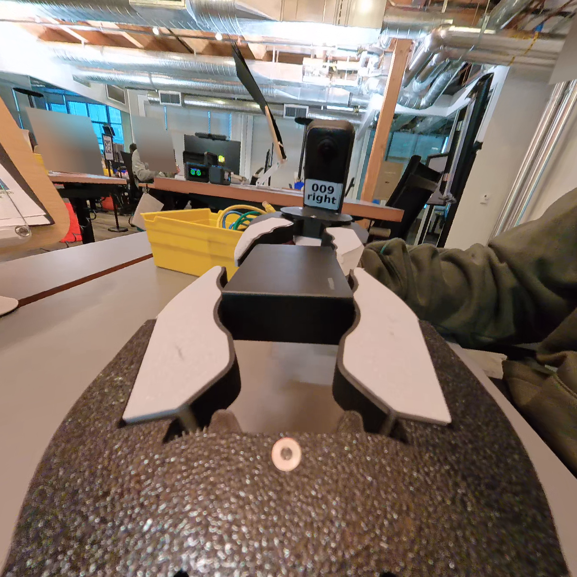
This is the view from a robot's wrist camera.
If you measured straight from point x=314, y=292 to point x=190, y=558 with a ruler, what would you get?
around 75 mm

Give me the direct distance from point x=22, y=148 to point x=89, y=456.
around 420 mm

Camera-to-point x=89, y=456 range?
around 52 mm

Measure point x=195, y=490 to point x=355, y=251, straight line.
around 156 mm

I'd like to know how much farther point x=22, y=148 is than point x=355, y=251 from where the camera is.
around 120 mm

For my depth test, please say which of point x=190, y=558 and point x=169, y=371 is the farther object.
point x=169, y=371

Out of point x=314, y=292 and point x=195, y=490, which one is the farther away?
point x=314, y=292

